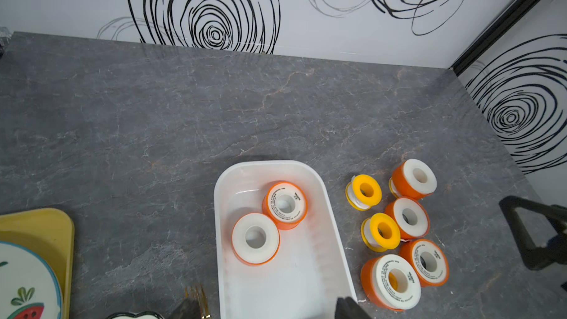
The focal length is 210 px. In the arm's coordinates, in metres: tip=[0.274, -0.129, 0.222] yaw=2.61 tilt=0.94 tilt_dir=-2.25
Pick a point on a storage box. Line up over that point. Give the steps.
Storage box: at (219, 257)
Spot straight below the gripper: (235, 301)
Offset right in the image ≈ -0.027 m
Offset up in the image ≈ 0.043 m
Image right, in the arm's axes = (cos(yaw), sin(yaw)) = (cos(2.61), sin(2.61)) = (-0.862, 0.507)
Image up, in the arm's axes = (-sin(yaw), cos(yaw)) = (-0.507, -0.862)
Move = offset right × image right + offset up × image up = -0.027 × (-0.862, 0.507) + 0.043 × (-0.507, -0.862) = (0.001, -0.051) m
New position = tip + move = (0.274, -0.129) + (0.001, -0.051) = (0.275, -0.180) m
Distance to move = √(0.001² + (-0.051)²) = 0.051 m
Lined up to begin with (within 0.02 m)? 0.051 ≥ 0.02, so no
